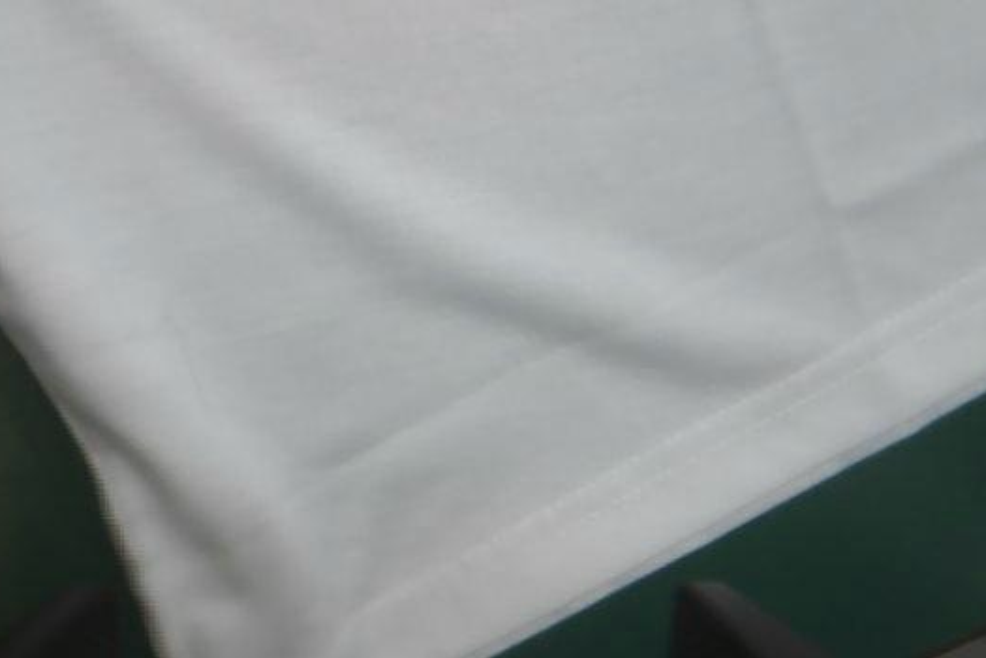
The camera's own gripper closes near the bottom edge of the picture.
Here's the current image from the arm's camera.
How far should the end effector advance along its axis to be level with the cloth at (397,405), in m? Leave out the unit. 0.069
